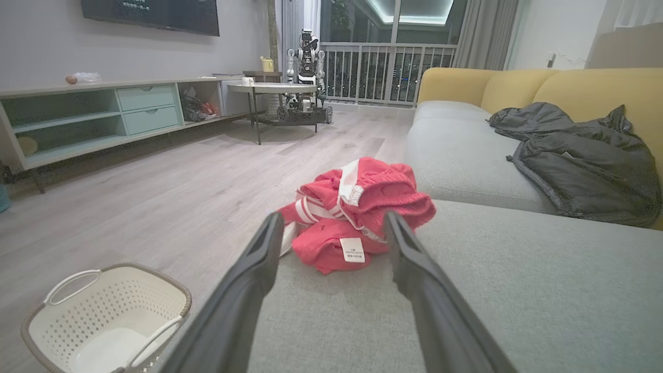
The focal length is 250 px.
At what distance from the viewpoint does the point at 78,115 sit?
1.465 m

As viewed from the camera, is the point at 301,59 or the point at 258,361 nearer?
the point at 258,361

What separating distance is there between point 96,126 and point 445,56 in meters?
3.736

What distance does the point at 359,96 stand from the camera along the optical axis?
3876 millimetres

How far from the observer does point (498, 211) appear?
0.461 m

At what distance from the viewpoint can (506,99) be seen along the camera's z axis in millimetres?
1770

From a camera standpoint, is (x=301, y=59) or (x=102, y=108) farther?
(x=301, y=59)

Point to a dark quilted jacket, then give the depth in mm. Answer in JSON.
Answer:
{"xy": [580, 156], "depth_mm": 609}

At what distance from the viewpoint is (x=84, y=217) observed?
1083 millimetres

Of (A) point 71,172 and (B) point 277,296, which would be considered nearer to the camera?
(B) point 277,296

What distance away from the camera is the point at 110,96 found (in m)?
1.544

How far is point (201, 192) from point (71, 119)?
0.892m

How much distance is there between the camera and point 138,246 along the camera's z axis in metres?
0.920

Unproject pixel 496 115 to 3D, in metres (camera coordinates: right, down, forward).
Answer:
(0.815, -0.316, 1.225)

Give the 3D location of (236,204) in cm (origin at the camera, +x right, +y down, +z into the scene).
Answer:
(-44.6, 11.9, 122.7)

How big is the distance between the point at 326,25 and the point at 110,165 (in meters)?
3.340

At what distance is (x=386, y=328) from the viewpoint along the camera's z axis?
247 millimetres

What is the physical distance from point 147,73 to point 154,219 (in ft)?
4.859
